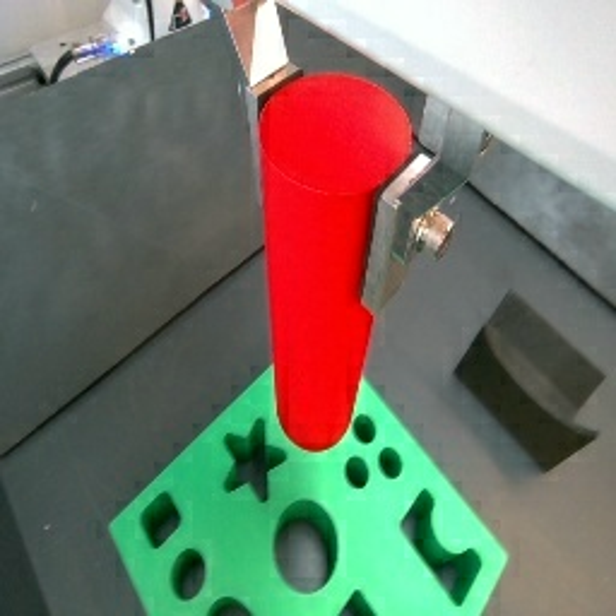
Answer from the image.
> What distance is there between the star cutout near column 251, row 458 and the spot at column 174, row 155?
26.5cm
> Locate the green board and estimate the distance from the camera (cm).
column 169, row 518, 33.5cm
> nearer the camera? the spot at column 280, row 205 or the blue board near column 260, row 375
not in this picture
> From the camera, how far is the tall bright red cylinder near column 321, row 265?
13.1cm
